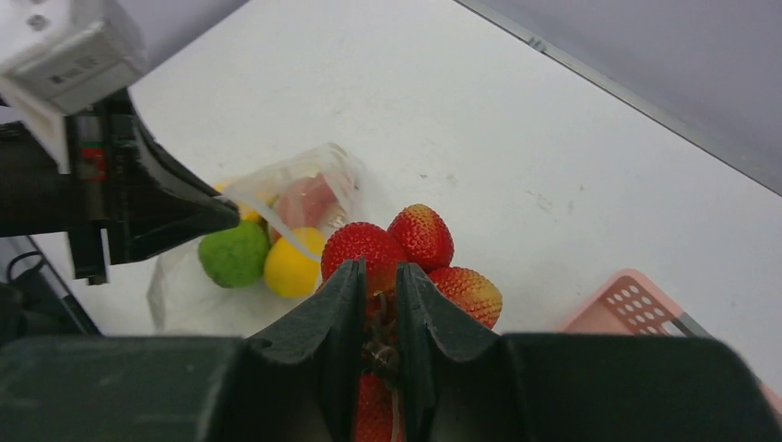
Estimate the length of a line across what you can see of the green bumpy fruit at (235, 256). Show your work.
Physical size ~ 7.1 cm
Edge pixels: (203, 270), (268, 244)
Apparent size = sqrt((268 - 203)**2 + (270 - 244)**2) = 70 px
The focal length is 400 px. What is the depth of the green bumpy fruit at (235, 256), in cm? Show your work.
Distance from the camera = focal length * physical size / apparent size = 400 * 7.1 / 70 = 40.6 cm
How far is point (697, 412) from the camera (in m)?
0.03
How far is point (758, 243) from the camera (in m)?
0.48
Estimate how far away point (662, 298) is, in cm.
38.2
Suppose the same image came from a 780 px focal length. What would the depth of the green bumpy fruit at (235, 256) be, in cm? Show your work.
Distance from the camera = focal length * physical size / apparent size = 780 * 7.1 / 70 = 79.1 cm
